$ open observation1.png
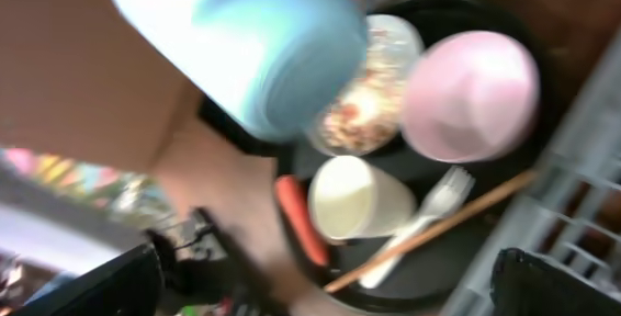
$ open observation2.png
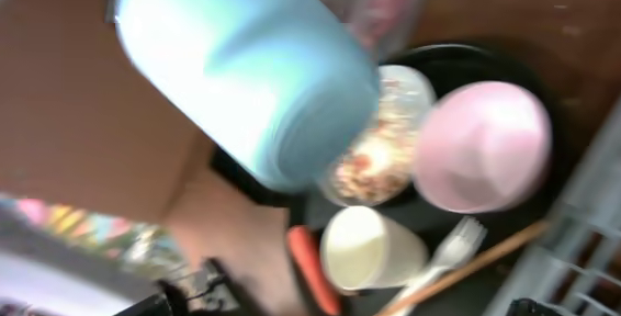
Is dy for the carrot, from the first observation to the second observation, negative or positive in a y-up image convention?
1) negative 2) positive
1)
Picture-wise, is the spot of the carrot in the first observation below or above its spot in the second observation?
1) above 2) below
1)
